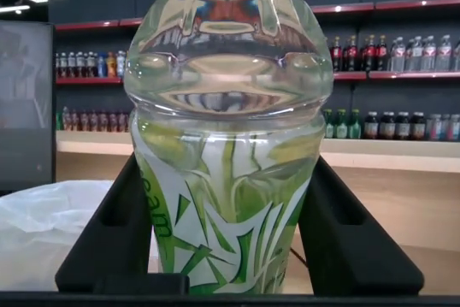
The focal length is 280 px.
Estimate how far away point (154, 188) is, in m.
0.08
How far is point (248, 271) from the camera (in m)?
0.09
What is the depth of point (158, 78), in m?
0.08
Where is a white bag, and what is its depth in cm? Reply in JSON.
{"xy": [2, 239], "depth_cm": 29.1}
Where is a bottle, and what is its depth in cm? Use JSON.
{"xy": [187, 134], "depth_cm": 7.4}
